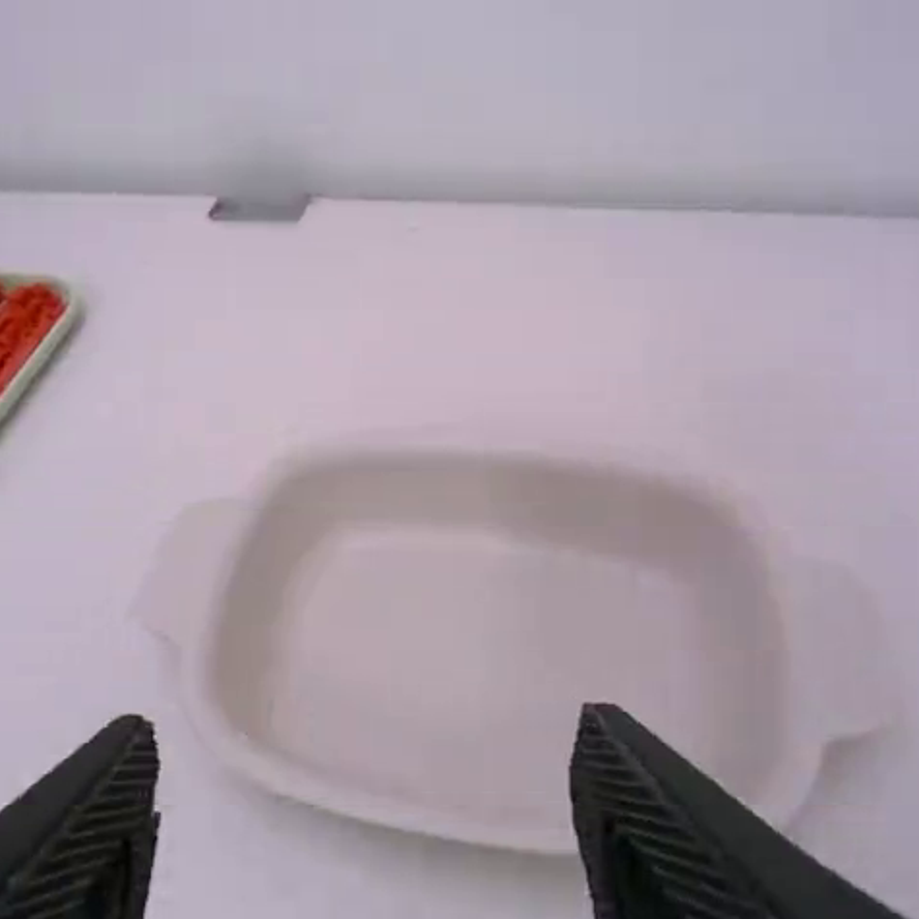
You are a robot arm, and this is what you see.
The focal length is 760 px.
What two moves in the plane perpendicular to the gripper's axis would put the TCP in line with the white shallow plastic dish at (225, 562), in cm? It's 5.0 cm left and 7.3 cm down in the gripper's frame.
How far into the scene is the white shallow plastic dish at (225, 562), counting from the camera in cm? Depth: 26.8 cm.
